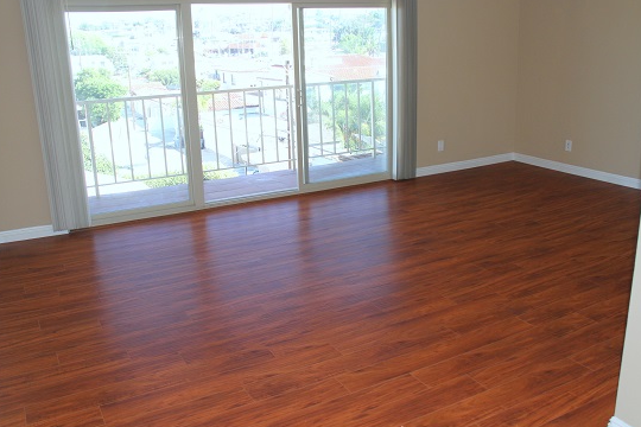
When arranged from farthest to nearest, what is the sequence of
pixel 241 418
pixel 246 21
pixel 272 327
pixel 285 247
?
1. pixel 246 21
2. pixel 285 247
3. pixel 272 327
4. pixel 241 418

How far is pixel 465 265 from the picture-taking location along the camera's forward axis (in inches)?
169

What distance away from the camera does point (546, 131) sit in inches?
274

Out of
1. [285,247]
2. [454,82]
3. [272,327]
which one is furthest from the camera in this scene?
[454,82]

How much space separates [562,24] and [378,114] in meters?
2.17

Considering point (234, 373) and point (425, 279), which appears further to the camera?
point (425, 279)

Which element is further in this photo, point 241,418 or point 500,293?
point 500,293

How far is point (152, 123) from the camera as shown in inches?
224

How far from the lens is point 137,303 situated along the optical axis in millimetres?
3845

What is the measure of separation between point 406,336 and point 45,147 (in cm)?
337

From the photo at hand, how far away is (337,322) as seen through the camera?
138 inches

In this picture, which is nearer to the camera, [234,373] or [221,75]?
[234,373]

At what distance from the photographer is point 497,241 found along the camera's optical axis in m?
4.75

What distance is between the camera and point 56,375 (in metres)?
3.03

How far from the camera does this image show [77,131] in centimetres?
505

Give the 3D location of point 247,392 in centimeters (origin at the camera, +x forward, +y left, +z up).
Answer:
(286, 34, -83)

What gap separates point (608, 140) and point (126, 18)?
4809 mm

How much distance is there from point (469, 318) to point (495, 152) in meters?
4.26

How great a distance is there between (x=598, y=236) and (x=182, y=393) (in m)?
3.47

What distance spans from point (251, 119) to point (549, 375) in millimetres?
4411

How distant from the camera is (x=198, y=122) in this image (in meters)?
5.57

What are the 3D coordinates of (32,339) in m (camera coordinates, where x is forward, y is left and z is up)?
(3.39, 1.60, -0.70)

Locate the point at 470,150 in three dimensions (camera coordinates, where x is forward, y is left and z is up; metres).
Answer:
(7.17, -1.76, 0.75)
